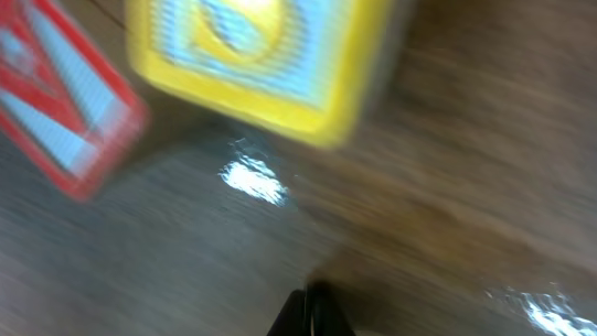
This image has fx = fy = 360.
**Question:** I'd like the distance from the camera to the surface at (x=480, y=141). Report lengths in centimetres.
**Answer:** Maybe 6 centimetres.

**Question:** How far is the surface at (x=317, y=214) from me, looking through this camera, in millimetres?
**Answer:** Somewhere near 84 millimetres.

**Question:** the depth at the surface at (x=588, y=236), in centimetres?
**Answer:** Close to 6 centimetres.

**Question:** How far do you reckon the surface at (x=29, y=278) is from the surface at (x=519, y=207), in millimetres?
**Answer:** It comes to 174 millimetres.

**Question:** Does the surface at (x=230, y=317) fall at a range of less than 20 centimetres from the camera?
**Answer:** yes

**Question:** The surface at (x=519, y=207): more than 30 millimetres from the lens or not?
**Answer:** yes

